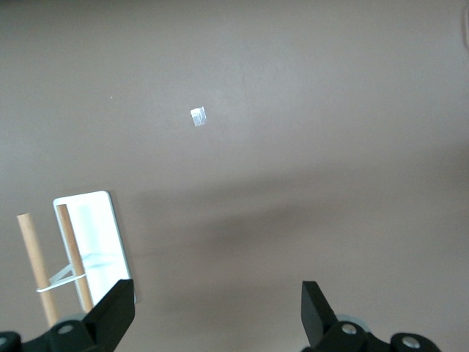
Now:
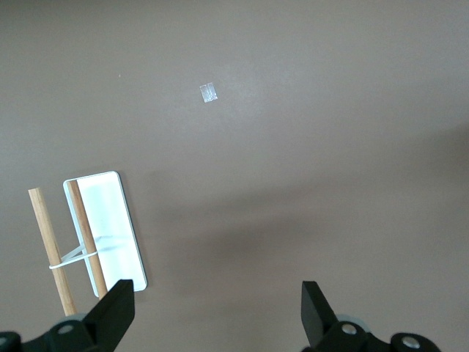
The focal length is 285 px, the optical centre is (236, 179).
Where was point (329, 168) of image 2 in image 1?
[316, 192]
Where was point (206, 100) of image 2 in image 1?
[196, 124]
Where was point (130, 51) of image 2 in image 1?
[121, 73]
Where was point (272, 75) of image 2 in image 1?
[262, 100]
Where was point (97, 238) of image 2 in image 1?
[86, 256]
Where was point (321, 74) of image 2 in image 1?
[310, 101]
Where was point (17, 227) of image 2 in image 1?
[6, 243]
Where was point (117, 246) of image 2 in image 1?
[106, 264]
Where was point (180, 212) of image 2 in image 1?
[169, 231]
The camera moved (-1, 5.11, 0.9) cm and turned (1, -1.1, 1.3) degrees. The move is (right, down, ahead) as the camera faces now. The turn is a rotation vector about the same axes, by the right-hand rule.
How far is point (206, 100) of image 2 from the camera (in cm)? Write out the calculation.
Same point in image 1: (196, 124)
Lens distortion: small
With the camera's turn undone = (196, 124) rotated by (-1, 1.1, -1.3) degrees = (201, 130)
Parallax in y = 130 − 100 = 30 px
Pixels from centre = 130 − 179 = -49 px
Depth = (focal length × move down − pixels from centre × move ahead) ÷ parallax = (285 × 5.11 − (-49) × 0.9) ÷ 30 = (1456.35 − (-44.1)) ÷ 30 = 1500.45 ÷ 30 = 50.0 cm
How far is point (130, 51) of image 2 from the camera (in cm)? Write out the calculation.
Same point in image 1: (121, 73)
Lens distortion: small
With the camera's turn undone = (121, 73) rotated by (-1, 1.1, -1.3) degrees = (126, 82)
Parallax in y = 82 − 51 = 31 px
Pixels from centre = 82 − 179 = -97 px
Depth = (focal length × move down − pixels from centre × move ahead) ÷ parallax = (285 × 5.11 − (-97) × 0.9) ÷ 31 = (1456.35 − (-87.3)) ÷ 31 = 1543.65 ÷ 31 = 49.8 cm
